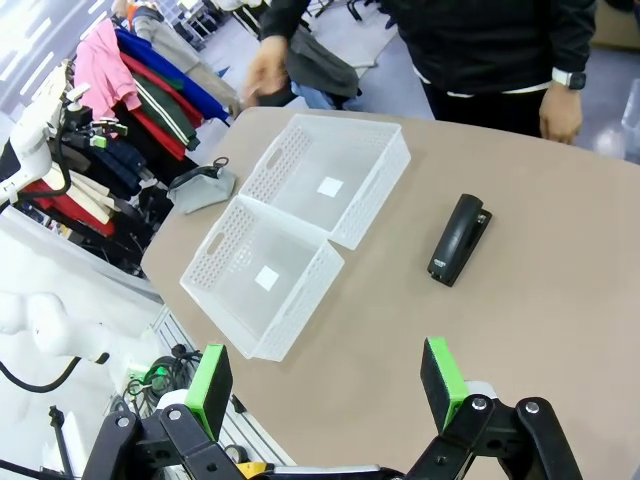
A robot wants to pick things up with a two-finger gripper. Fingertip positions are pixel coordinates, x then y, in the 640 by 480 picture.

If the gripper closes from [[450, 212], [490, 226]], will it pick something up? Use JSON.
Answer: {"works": true}

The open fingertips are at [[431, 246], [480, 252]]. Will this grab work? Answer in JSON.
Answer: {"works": true}

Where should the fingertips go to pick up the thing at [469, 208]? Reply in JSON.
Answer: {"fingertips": [[444, 220], [476, 260]]}

